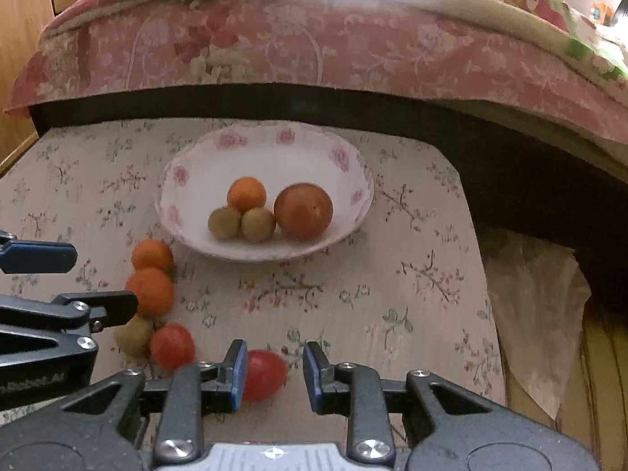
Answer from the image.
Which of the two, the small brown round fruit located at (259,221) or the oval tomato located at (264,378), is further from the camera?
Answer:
It's the small brown round fruit.
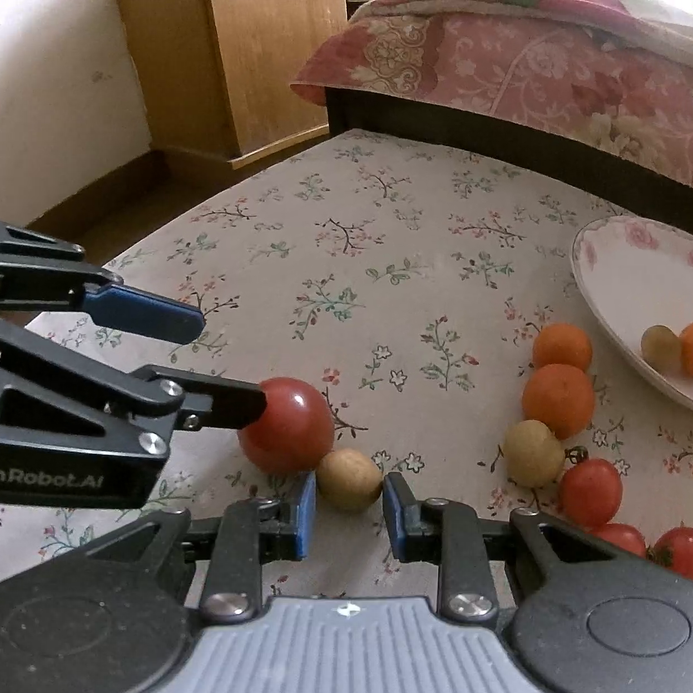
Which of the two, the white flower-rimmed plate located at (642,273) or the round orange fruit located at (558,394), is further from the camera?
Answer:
It's the white flower-rimmed plate.
